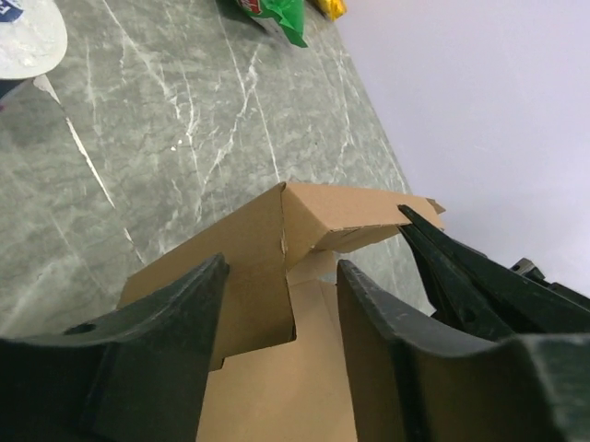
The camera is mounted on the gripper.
Operator: If you counted objects on each side of the photo's vertical midline, which side's count, right or left, would leave out the yogurt cup near (33, 36)?
A) left B) right
Robot: B) right
Operator: If the gripper must move away from the yogurt cup near (33, 36), should it shift left or right in this view?
A) right B) left
Robot: A) right
